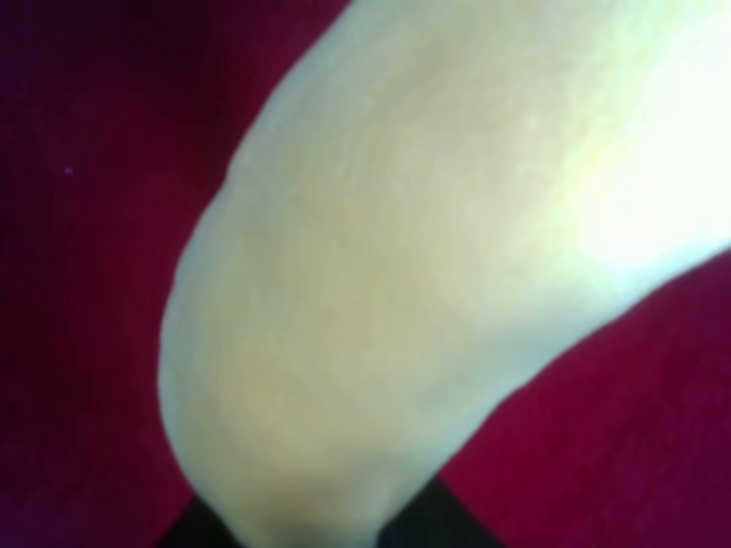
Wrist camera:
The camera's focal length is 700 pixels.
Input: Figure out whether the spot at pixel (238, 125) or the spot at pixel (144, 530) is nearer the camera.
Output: The spot at pixel (238, 125)
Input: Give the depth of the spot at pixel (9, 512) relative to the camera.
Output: 26.3 centimetres
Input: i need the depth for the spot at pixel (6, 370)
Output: 24.3 centimetres
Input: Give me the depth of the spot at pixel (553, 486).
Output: 28.9 centimetres
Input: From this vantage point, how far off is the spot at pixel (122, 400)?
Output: 25.2 centimetres
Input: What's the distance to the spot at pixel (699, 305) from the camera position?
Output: 26.6 centimetres
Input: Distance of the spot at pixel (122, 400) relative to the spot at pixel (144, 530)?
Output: 5.7 centimetres
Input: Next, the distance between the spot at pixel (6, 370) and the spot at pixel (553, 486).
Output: 21.2 centimetres
